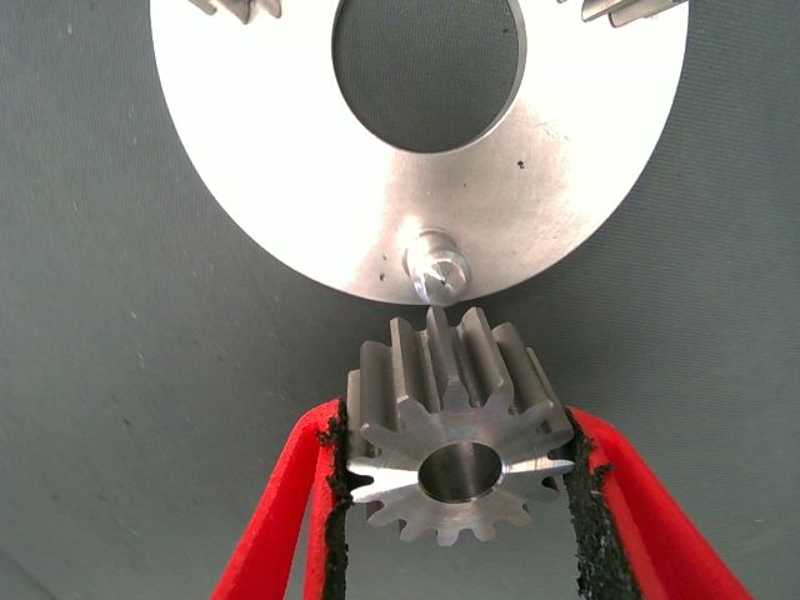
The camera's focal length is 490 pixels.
Quick check: how far is the bare carrier pin from the small silvery planetary gear? Reply in plain English.
Straight line: 4.9 centimeters.

what is distance of the shiny disc to the camera
Reply in plain English.
It's about 12.8 centimeters away.

Seen from the camera, which is farther off, the bare carrier pin or the small silvery planetary gear? Reply in plain English.
The more distant is the bare carrier pin.

What gripper opening do I need for the bare carrier pin? Reply in plain English.
Around 1.4 centimeters across.

